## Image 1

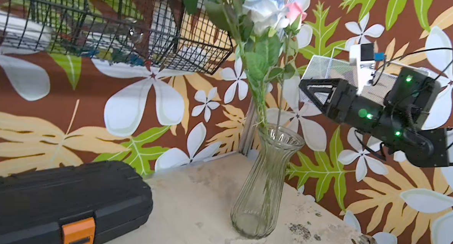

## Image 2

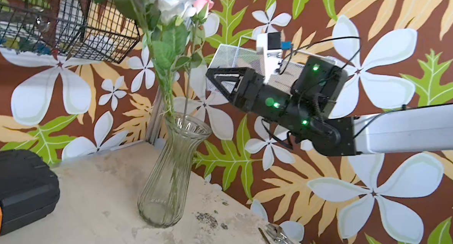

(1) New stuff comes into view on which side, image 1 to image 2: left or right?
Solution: Right.
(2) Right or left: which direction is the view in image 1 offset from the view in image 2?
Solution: Left.
